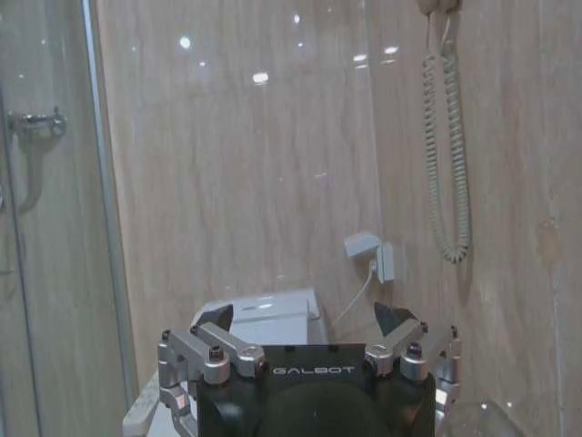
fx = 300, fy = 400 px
(1) Checking: how far is the spot at pixel column 108, row 150 from my camera right now? Give it in inches. Reply in plain English.
Solution: The spot at pixel column 108, row 150 appears at a camera distance of 41.5 in.
(2) Distance of the spot at pixel column 142, row 47 from the lens? Give it in inches. Reply in plain English.
Solution: The camera is separated from the spot at pixel column 142, row 47 by 41.6 in.
(3) Quick one: depth of the spot at pixel column 252, row 139? Give it in inches. Reply in plain English.
Solution: The depth of the spot at pixel column 252, row 139 is 41.2 in.
